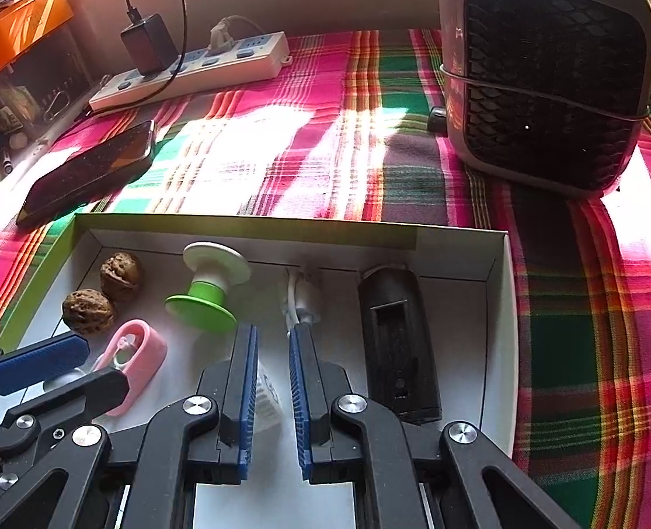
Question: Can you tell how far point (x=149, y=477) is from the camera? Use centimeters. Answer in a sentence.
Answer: The distance between the lens and point (x=149, y=477) is 5.3 centimeters.

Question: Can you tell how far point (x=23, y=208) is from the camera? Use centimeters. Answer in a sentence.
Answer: The distance between the lens and point (x=23, y=208) is 26.1 centimeters.

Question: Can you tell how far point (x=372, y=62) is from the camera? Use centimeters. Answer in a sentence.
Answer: The distance between the lens and point (x=372, y=62) is 30.7 centimeters.

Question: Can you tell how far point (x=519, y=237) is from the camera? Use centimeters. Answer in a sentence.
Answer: The distance between the lens and point (x=519, y=237) is 17.1 centimeters.

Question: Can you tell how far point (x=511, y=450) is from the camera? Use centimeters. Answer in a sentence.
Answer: The distance between the lens and point (x=511, y=450) is 8.6 centimeters.

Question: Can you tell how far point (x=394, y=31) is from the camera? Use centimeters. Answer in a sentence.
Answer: The distance between the lens and point (x=394, y=31) is 34.9 centimeters.

